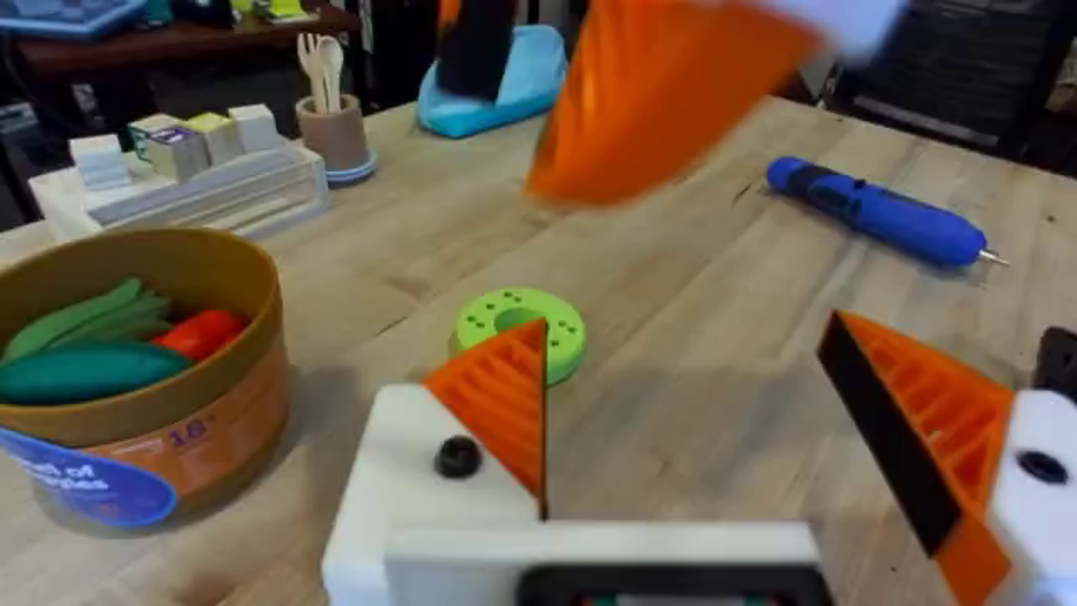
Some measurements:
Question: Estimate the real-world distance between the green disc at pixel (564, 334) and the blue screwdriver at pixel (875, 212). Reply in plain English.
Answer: It's about 347mm.

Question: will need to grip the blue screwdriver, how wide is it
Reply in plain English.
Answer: I'd say 44mm.

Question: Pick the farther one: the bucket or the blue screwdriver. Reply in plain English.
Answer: The farther one is the blue screwdriver.

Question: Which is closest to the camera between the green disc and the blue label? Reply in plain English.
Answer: The blue label, it seems.

